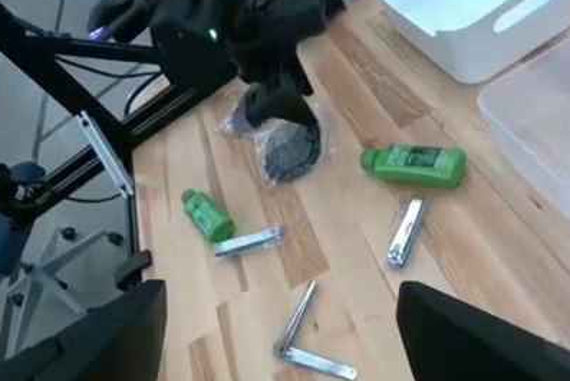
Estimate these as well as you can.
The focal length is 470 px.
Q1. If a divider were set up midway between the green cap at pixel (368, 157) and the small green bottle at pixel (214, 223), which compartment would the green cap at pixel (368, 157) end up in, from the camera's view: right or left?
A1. right

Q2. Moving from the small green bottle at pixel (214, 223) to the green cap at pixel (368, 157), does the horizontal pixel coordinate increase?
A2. yes

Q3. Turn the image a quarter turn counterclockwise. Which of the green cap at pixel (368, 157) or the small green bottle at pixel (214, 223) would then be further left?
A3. the green cap

